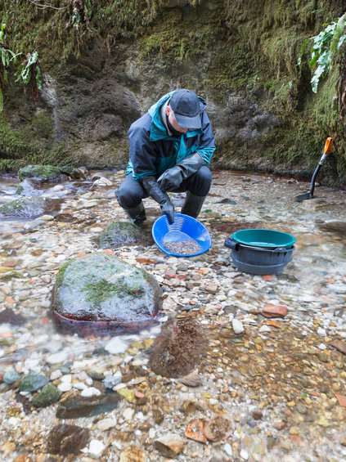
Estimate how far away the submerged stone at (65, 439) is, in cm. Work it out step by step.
Edges: (46, 439), (89, 439)
Physical size: about 20.3 cm
Apparent size = 89 - 46 = 43 px
Focal length: about 390 px
Depth = focal length * physical size / apparent size = 390 * 20.3 / 43 = 184.1 cm
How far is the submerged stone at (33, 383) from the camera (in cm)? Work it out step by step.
Edges: (20, 382), (48, 382)
Physical size: about 16.1 cm
Apparent size = 48 - 20 = 28 px
Depth = focal length * physical size / apparent size = 390 * 16.1 / 28 = 224.3 cm
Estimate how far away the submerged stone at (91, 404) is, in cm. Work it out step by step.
Edges: (57, 408), (117, 403)
Physical size: about 32.0 cm
Apparent size = sqrt((117 - 57)^2 + (408 - 403)^2) = 60 px
Depth = focal length * physical size / apparent size = 390 * 32.0 / 60 = 208.0 cm
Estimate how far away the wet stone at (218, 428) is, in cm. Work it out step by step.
Edges: (203, 430), (233, 430)
Physical size: about 14.4 cm
Apparent size = 233 - 203 = 30 px
Depth = focal length * physical size / apparent size = 390 * 14.4 / 30 = 187.2 cm
